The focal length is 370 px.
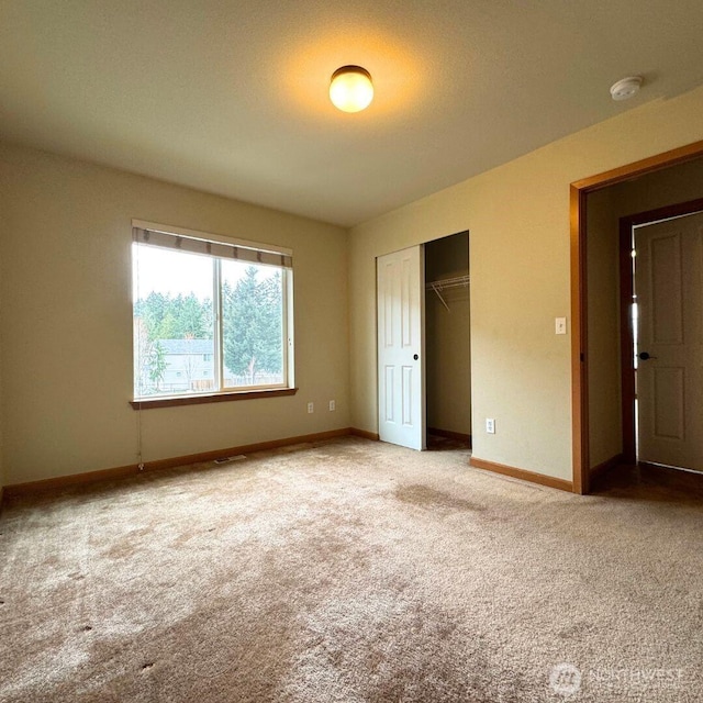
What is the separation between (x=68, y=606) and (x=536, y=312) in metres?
3.20

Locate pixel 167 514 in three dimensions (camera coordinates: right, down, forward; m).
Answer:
(-1.16, 1.03, 2.36)

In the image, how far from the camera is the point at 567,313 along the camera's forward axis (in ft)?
8.87

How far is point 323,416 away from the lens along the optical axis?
445 cm

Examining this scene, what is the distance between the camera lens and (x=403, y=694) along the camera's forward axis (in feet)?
3.57

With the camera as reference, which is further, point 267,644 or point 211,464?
point 211,464

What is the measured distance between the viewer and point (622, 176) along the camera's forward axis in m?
2.45

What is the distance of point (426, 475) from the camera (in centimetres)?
309

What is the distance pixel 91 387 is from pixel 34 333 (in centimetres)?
55

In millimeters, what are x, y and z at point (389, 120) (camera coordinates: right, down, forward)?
(248, -1514, 2441)

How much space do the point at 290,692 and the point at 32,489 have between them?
2737 mm

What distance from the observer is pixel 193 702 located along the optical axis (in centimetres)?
107

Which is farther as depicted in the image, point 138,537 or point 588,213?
point 588,213

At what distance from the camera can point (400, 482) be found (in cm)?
290

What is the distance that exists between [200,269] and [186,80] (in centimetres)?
180

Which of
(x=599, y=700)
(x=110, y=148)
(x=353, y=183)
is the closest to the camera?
(x=599, y=700)

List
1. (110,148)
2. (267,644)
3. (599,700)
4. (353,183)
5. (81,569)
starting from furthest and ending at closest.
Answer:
(353,183)
(110,148)
(81,569)
(267,644)
(599,700)

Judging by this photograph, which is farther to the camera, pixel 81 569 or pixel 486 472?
pixel 486 472

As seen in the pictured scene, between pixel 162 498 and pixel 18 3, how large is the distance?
8.97 ft

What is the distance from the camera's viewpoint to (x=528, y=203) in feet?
9.58

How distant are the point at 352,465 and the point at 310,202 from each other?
8.71 ft

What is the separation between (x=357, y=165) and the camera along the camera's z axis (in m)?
3.07

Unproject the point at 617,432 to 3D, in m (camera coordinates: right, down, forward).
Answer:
(2.42, 0.73, 3.39)
